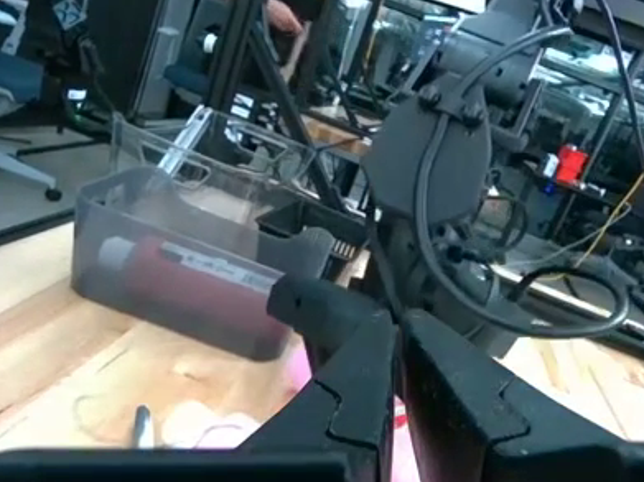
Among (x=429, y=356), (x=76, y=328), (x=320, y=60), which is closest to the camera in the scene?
(x=429, y=356)

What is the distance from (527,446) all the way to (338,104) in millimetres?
2351

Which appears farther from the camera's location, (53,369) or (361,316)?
(53,369)

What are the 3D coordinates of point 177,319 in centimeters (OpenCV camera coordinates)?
(-10.9, 6.0, 41.4)

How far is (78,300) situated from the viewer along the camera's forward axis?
1.376 ft

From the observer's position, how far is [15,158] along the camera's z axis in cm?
253.1

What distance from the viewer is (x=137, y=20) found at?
3499 millimetres

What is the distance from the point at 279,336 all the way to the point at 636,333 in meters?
0.62

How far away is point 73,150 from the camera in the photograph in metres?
3.18

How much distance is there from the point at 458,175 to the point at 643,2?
4.13 m

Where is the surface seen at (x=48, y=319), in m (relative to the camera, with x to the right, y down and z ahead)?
(-0.191, 0.056, 0.386)

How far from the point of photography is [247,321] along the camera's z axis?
1.342 feet

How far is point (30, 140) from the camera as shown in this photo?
309.6 centimetres

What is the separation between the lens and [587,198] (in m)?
3.75

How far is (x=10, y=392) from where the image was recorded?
0.32m

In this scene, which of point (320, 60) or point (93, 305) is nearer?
point (93, 305)

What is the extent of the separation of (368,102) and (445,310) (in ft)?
6.88

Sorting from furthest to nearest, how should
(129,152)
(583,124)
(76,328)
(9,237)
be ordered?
(583,124) → (129,152) → (9,237) → (76,328)

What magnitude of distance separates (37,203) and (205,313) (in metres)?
2.29

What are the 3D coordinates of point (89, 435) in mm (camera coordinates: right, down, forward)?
(-130, 110, 307)

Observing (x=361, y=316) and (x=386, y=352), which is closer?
(x=386, y=352)

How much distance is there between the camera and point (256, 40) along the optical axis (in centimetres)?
73.1
